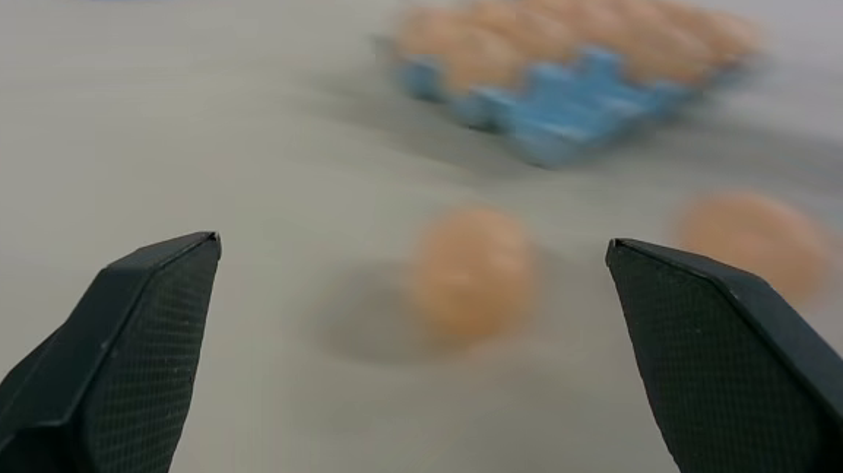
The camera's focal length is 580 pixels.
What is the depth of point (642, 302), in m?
0.092
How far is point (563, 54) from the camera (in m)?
0.299
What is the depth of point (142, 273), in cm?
7.4
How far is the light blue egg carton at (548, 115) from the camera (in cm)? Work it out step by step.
Physical size ≈ 5.0 cm
Opposite edges: (546, 65), (552, 167)
Size in the image = √((552 − 546)² + (167 − 65)²) = 102 px
Distance = focal length × physical size ÷ size in the image = 580 × 5.0 ÷ 102 = 28.4 cm
